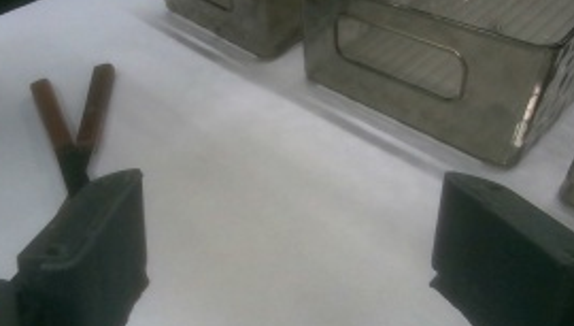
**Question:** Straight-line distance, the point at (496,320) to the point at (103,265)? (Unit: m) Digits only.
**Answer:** 0.070

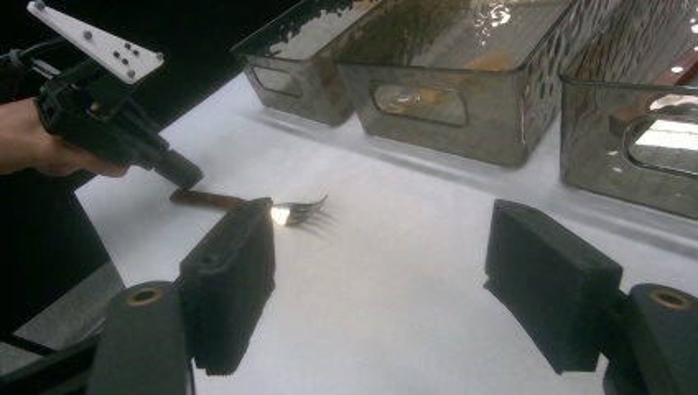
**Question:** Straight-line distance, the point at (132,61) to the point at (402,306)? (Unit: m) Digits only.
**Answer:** 0.281

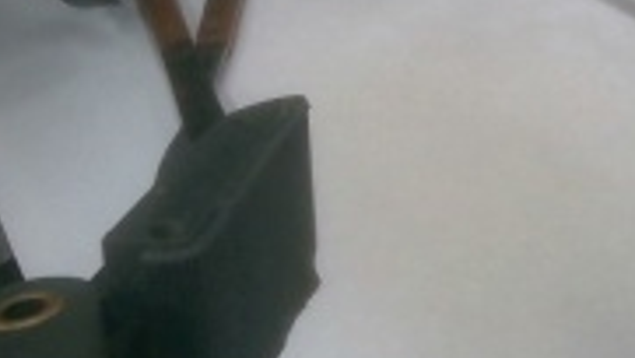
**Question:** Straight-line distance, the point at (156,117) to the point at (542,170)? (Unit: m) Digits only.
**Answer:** 0.148

